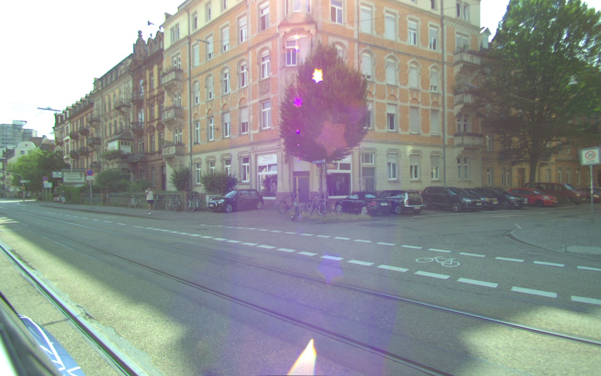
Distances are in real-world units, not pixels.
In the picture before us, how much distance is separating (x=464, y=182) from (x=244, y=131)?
21169mm

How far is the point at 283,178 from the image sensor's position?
2298cm

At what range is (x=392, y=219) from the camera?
16361 mm

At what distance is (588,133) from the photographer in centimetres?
2730

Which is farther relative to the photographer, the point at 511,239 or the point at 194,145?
the point at 194,145

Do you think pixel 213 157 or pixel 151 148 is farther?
pixel 151 148

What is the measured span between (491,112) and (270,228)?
24491mm

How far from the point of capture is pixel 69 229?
507 inches

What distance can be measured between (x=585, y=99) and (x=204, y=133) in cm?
3190

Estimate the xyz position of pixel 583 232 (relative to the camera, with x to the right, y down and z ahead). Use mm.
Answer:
(9217, 1406, 10023)

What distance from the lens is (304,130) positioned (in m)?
15.9

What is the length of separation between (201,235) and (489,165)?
1238 inches

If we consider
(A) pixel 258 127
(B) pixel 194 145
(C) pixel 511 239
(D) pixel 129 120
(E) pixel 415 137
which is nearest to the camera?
(C) pixel 511 239

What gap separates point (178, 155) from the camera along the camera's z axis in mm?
32037

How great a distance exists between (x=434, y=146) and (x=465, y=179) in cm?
526

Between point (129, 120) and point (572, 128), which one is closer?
point (572, 128)

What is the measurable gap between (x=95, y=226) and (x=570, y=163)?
50.3m

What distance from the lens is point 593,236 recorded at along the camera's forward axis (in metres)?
9.18

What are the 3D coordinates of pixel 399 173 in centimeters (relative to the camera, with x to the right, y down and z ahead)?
(875, -111, 2638)

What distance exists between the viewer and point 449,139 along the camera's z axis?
28.9 meters

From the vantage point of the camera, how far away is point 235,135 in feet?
88.3

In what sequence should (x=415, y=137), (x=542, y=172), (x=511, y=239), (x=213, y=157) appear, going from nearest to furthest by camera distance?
(x=511, y=239) → (x=415, y=137) → (x=213, y=157) → (x=542, y=172)

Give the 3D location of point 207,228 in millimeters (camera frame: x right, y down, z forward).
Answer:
(-3619, 1654, 12782)
